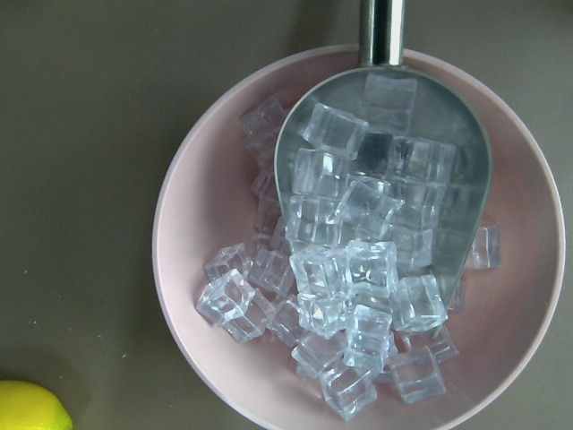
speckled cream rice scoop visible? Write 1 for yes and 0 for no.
0
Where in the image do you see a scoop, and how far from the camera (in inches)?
(384, 26), 6.9 in
